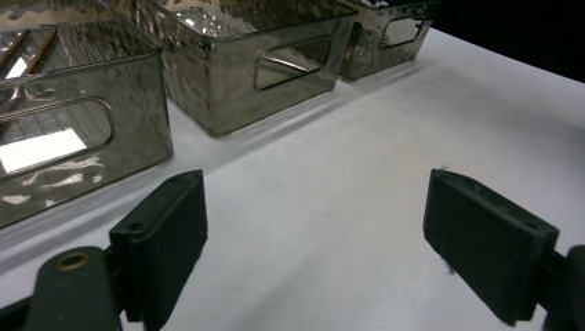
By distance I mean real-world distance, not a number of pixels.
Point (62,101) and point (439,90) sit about 35.5 centimetres from each other.
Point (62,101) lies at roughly 13.4 centimetres from the camera.
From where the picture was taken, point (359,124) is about 27.2 centimetres away.
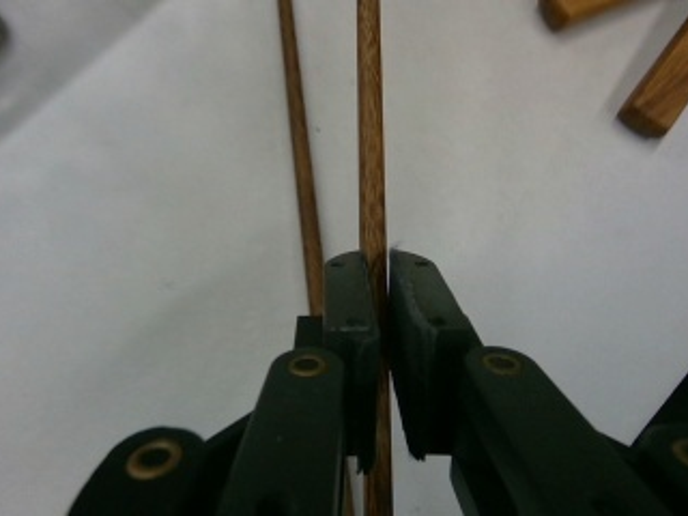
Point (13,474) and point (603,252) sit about 19.3 centimetres from each other.
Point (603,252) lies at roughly 15.3 centimetres from the camera.
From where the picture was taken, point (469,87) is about 16.3 centimetres away.
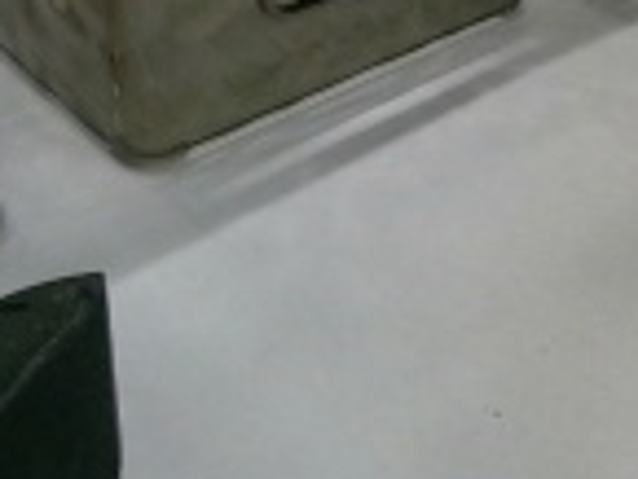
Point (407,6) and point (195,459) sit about 14.3 centimetres from each other.
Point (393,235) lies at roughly 22.2 centimetres from the camera.
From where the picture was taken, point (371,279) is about 21.1 centimetres away.
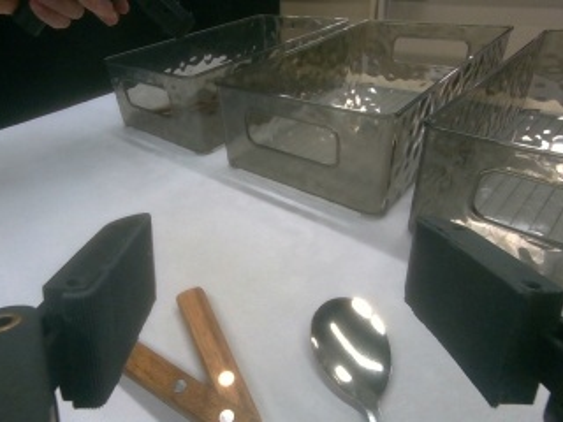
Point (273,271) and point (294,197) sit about 8.2 centimetres from each other.
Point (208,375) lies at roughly 17.2 centimetres from the camera.
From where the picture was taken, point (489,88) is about 29.0 centimetres away.
